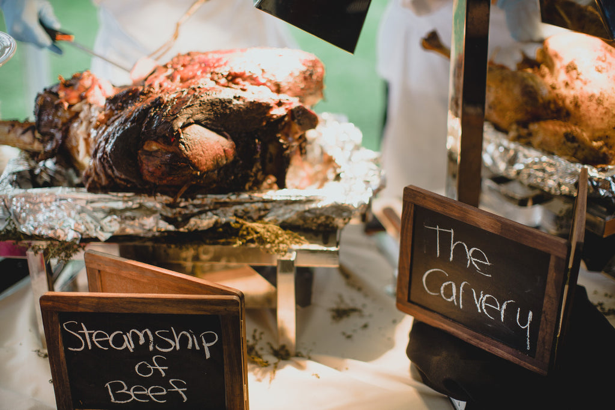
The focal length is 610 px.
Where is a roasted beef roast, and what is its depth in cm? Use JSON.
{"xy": [185, 122], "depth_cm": 89.8}
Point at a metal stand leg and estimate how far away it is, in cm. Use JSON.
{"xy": [39, 284], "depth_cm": 98.3}
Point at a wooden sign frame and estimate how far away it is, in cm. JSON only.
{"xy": [511, 238], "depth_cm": 78.5}
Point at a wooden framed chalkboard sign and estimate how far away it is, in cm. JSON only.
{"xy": [481, 278], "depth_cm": 83.1}
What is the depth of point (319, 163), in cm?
116.8
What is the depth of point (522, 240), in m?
0.775
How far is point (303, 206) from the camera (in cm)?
96.7
